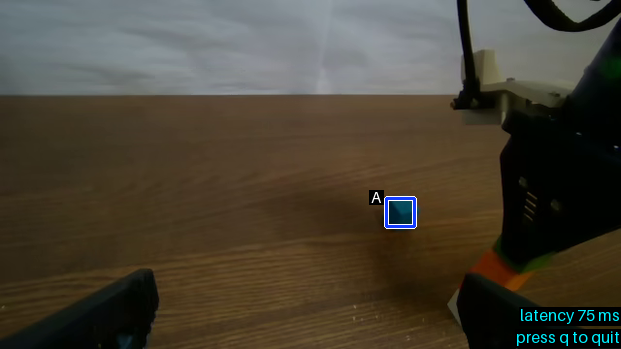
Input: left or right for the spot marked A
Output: Right.
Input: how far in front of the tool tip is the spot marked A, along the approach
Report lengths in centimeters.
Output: About 23.3 centimetres.
